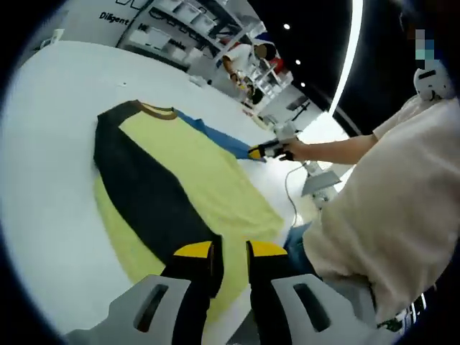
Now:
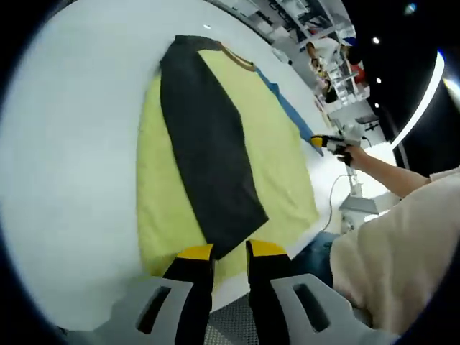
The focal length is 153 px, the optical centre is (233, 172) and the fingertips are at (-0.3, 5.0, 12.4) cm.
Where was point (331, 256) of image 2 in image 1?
[305, 249]
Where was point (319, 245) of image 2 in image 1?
[293, 242]
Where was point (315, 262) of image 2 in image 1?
[294, 258]
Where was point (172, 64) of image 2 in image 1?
[103, 154]
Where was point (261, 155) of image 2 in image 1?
[207, 201]
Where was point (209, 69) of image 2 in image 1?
[136, 142]
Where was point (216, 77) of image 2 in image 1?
[144, 150]
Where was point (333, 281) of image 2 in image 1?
[314, 268]
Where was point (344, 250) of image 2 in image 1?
[315, 238]
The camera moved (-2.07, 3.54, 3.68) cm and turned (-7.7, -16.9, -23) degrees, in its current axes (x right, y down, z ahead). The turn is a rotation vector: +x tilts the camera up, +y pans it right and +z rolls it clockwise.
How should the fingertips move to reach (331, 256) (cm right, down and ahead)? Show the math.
In image 1: (305, 249)
Lens distortion: too large to triangulate
Estimated depth ≈ 19.3 cm
Right of the camera ≈ 17.0 cm
Down from the camera ≈ 14.5 cm
Offset = (right, down, depth) - fingertips = (17.0, 14.5, 19.3) - (-0.3, 5.0, 12.4) = (17.3, 9.5, 6.9) cm
Would closing now pinch that exact spot? no
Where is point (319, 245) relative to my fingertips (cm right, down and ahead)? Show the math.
In image 1: (293, 242)
Lens distortion: too large to triangulate
Estimated depth ≈ 25.9 cm
Right of the camera ≈ 18.3 cm
Down from the camera ≈ 15.5 cm
Offset = (right, down, depth) - fingertips = (18.3, 15.5, 25.9) - (-0.3, 5.0, 12.4) = (18.6, 10.5, 13.5) cm
Would closing now pinch that exact spot? no
